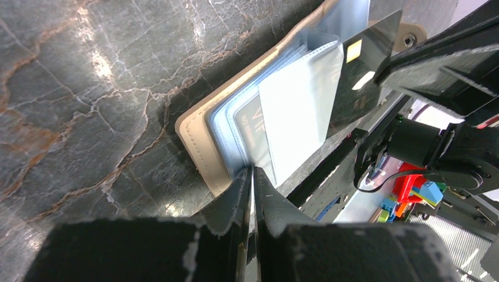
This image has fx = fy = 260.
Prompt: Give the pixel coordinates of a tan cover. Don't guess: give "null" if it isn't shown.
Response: 195,135

